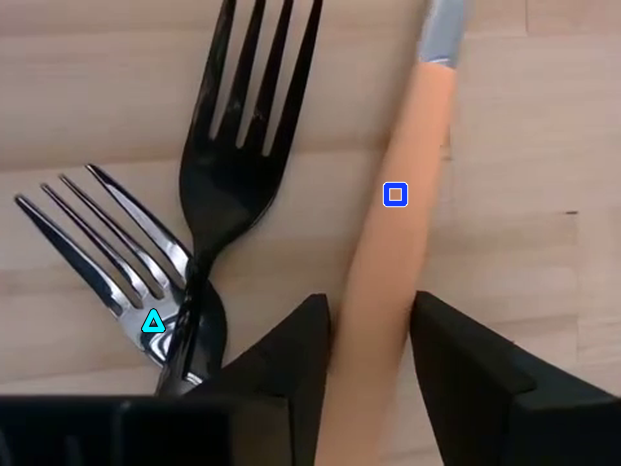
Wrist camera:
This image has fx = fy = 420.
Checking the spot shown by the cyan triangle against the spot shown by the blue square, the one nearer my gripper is the spot shown by the blue square.
